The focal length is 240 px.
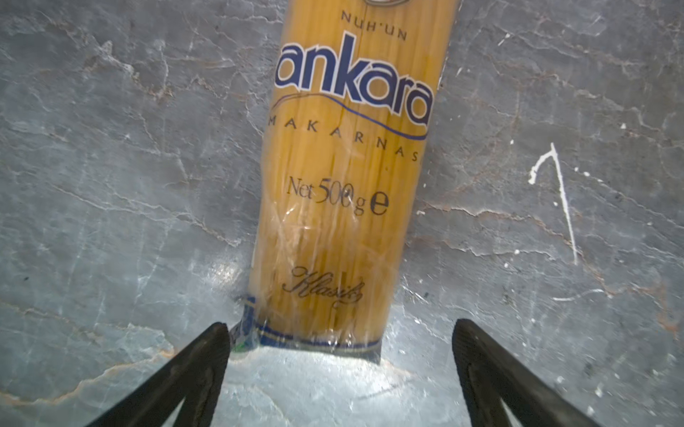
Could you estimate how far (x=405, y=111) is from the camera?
0.097 meters

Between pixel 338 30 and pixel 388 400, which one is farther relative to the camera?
pixel 388 400

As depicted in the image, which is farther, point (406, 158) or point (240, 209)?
point (240, 209)

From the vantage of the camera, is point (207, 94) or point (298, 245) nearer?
point (298, 245)

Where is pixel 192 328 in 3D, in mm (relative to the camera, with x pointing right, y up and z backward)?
(-81, -64, -129)

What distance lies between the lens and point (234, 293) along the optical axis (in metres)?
0.129

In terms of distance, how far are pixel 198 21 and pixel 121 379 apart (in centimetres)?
18.0

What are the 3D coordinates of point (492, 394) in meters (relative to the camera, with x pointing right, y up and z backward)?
(0.050, -0.060, -0.079)

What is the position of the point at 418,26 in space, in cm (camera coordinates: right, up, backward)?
(3.1, 6.7, -9.7)

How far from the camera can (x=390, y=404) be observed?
0.140 metres

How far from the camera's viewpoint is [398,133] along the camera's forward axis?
0.096 meters

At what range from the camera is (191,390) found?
0.078 metres

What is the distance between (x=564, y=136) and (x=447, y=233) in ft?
0.287

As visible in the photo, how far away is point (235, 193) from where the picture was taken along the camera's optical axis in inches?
4.98

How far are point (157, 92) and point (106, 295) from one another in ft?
0.337

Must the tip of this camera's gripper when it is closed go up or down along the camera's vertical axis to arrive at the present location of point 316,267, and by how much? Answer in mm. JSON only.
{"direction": "up", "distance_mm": 27}

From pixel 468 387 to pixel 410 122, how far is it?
0.096 m

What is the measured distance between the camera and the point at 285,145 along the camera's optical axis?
9.5cm

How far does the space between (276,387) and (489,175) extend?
0.165 m

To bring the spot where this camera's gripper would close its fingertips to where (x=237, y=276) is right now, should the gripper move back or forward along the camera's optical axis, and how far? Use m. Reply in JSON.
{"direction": "forward", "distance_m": 0.035}

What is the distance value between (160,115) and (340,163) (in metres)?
0.101

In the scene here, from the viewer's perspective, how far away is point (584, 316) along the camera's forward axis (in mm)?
147

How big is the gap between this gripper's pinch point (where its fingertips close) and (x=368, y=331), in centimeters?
1.4

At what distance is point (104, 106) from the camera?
120 millimetres

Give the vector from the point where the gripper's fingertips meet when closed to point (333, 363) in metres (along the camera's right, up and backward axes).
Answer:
(-0.004, -0.035, -0.042)
